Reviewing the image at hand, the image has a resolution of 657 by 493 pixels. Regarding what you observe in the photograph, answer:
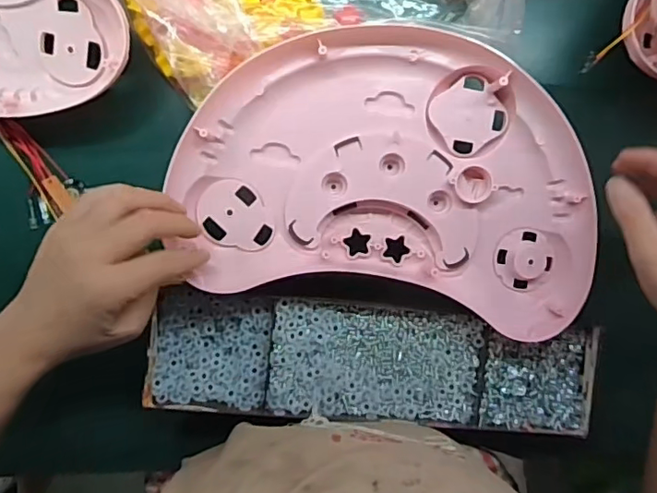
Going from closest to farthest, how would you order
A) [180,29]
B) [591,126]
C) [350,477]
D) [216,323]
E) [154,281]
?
1. [350,477]
2. [154,281]
3. [180,29]
4. [216,323]
5. [591,126]

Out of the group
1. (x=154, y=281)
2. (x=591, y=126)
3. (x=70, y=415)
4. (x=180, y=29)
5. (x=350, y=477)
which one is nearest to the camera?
(x=350, y=477)

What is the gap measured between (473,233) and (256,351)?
21.2cm

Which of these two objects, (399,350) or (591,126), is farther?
(591,126)

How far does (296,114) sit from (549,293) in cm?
25.9

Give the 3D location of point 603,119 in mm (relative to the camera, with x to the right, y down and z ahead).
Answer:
(284, -131, 549)

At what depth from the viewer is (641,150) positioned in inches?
15.14

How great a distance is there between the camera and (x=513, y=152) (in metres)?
0.450

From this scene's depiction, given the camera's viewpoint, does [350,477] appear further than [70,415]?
No

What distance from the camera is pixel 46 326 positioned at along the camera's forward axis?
363 millimetres

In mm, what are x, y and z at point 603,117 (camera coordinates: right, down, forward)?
(285, -133, 548)

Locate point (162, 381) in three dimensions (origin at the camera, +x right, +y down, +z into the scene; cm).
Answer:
(-13.9, 11.3, 46.0)

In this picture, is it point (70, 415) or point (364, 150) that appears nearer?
point (364, 150)

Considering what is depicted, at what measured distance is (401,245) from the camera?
1.533 feet

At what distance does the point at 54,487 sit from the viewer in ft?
3.595

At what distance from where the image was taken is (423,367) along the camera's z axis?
470 mm

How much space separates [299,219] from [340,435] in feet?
0.574

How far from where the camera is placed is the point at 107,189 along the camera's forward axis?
14.67 inches

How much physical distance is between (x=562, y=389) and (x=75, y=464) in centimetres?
137.6

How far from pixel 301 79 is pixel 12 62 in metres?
0.240

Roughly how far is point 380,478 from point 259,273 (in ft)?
0.617

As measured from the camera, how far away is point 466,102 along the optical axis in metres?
0.446

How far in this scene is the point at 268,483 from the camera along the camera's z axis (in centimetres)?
29.5
